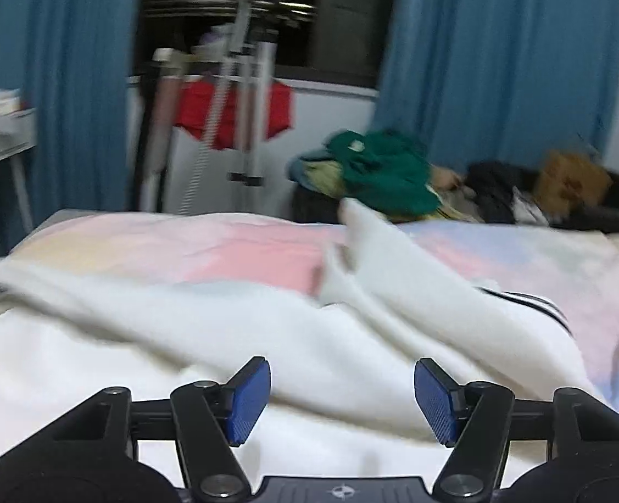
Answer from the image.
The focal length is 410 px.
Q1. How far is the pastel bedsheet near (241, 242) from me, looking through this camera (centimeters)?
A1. 53.8

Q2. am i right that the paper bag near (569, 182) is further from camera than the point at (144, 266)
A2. yes

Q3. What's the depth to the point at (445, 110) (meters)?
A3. 1.661

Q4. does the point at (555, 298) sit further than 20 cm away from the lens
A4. yes

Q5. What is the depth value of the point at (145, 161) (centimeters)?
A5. 93.8

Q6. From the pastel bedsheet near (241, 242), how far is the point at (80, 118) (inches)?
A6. 56.7

